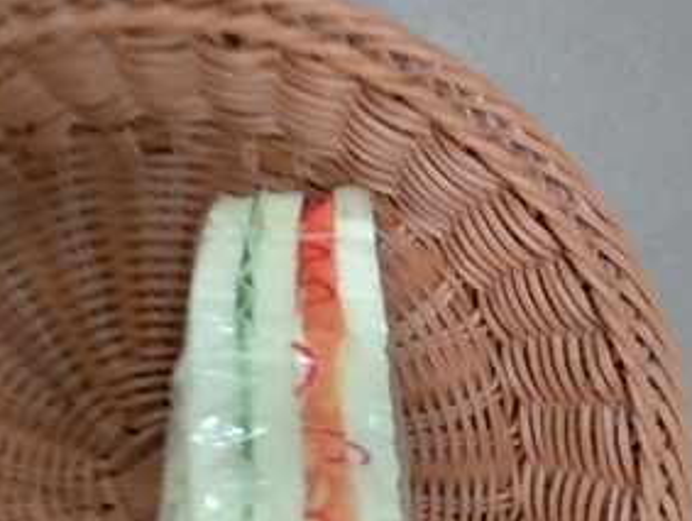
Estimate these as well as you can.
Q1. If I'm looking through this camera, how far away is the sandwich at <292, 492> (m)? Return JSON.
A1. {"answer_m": 0.209}

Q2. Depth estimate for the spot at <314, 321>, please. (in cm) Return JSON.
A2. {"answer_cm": 24.0}

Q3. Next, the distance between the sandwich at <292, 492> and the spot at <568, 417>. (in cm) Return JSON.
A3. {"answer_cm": 10.5}

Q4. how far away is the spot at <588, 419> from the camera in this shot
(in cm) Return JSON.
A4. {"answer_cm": 27.1}

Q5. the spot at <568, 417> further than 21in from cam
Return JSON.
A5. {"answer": false}

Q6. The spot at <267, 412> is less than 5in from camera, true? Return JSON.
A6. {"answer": false}

